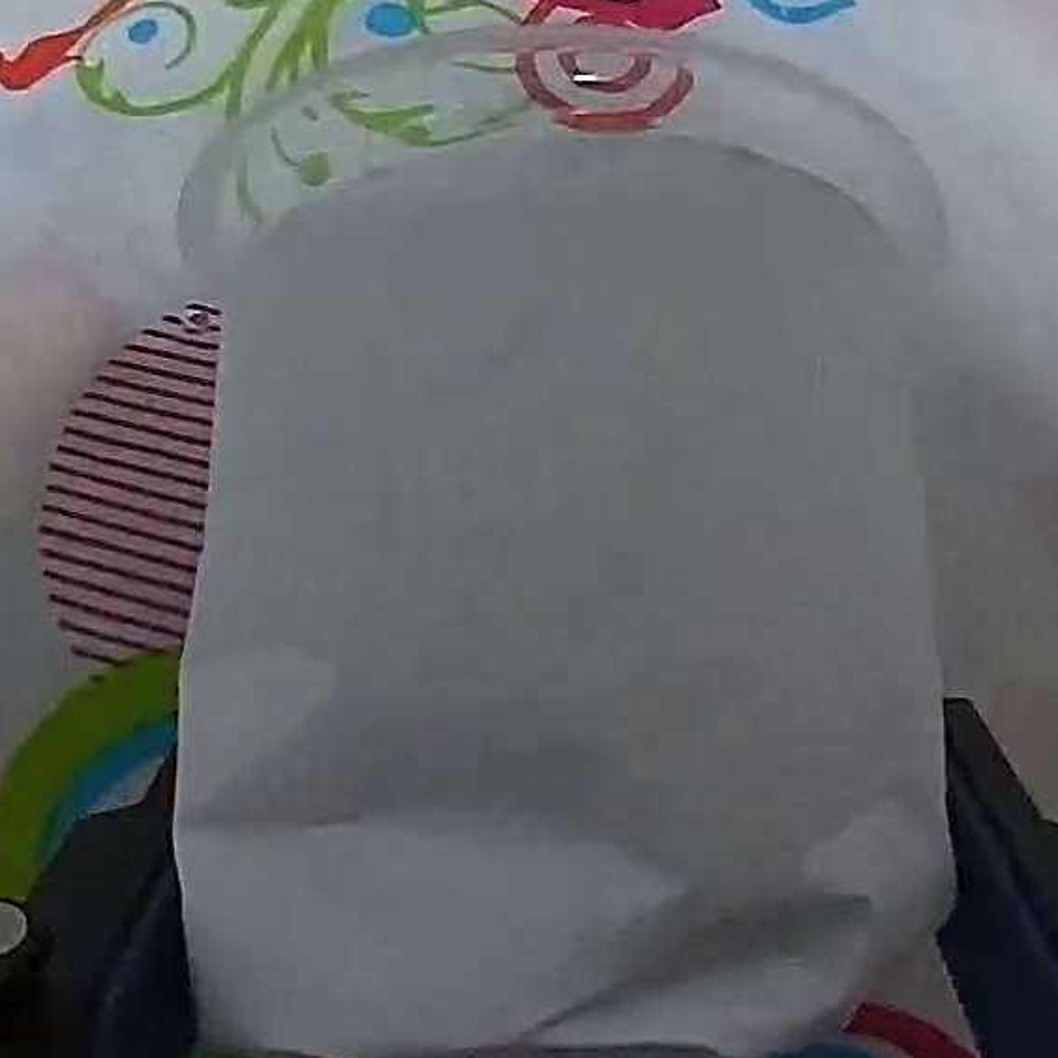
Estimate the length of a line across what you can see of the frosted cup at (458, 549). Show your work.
Real span: about 6.1 cm
Edge pixels: (203, 549), (927, 549)
Span in pixels = 927 - 203 = 724 px
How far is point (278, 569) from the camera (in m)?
0.09
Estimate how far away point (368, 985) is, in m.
0.08
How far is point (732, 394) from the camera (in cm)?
9.1
